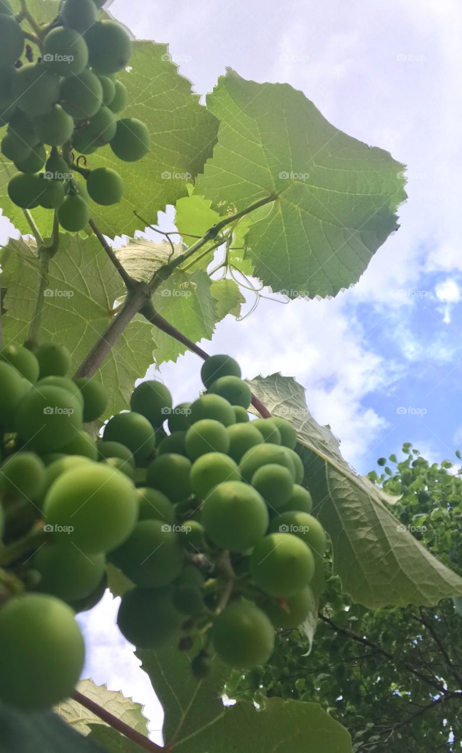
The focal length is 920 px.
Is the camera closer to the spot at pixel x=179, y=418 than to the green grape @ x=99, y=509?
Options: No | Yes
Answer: No
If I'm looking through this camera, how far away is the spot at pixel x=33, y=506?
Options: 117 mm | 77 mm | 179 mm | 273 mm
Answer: 179 mm
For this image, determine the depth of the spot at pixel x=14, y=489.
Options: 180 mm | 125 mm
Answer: 180 mm
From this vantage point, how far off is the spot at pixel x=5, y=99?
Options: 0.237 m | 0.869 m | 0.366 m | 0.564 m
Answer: 0.237 m
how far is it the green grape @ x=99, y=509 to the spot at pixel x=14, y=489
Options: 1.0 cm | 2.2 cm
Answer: 2.2 cm
